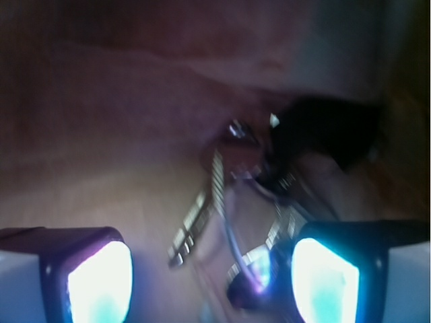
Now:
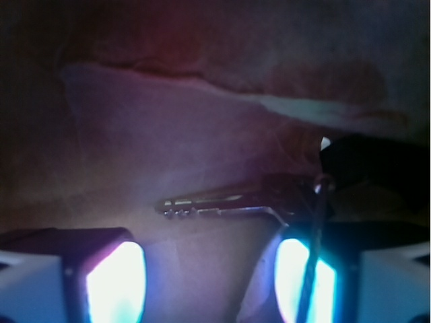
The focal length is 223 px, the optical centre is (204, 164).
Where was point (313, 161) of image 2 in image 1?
[264, 136]
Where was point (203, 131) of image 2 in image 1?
[166, 108]
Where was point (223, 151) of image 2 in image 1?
[185, 126]
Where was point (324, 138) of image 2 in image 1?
[272, 116]
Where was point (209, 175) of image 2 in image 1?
[173, 147]
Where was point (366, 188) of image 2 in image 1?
[307, 157]
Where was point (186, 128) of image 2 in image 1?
[152, 105]
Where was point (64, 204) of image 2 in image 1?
[48, 166]
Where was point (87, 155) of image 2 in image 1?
[68, 125]
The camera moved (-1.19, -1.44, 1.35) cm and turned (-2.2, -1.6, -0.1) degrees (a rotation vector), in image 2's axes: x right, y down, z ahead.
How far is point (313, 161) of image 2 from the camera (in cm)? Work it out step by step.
Same point in image 1: (264, 136)
Lens distortion: small
Without the rotation = (264, 136) rotated by (2.2, 1.6, 0.1) degrees = (271, 127)
Parallax in x = 271 - 313 = -42 px
Pixels from centre = 271 - 204 = 67 px
Depth = (focal length × move right - pixels from centre × move ahead) / parallax = (223 × (-1.19) - 67 × 1.35) / (-42) = (-265.37 - 90.45) / (-42) = -355.82 / (-42) = 8.5 cm
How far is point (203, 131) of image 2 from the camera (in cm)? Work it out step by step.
Same point in image 1: (166, 108)
Lens distortion: small
Without the rotation = (166, 108) rotated by (2.2, 1.6, 0.1) degrees = (172, 99)
Parallax in y = 99 - 131 = -32 px
Pixels from centre = 99 - 164 = -65 px
Depth = (focal length × move down - pixels from centre × move ahead) / parallax = (223 × (-1.44) - (-65) × 1.35) / (-32) = (-321.12 - (-87.75)) / (-32) = -233.37 / (-32) = 7.3 cm
